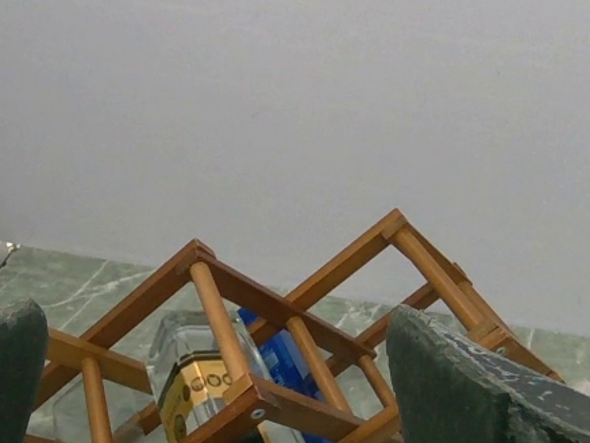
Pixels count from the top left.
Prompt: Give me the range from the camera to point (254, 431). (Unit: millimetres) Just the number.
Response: 317

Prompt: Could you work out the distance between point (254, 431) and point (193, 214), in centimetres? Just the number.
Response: 38.2

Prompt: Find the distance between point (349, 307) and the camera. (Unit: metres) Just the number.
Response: 0.690

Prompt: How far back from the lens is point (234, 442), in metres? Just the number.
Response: 0.306

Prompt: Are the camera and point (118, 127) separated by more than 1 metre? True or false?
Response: False

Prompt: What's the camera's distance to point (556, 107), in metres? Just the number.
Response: 0.563

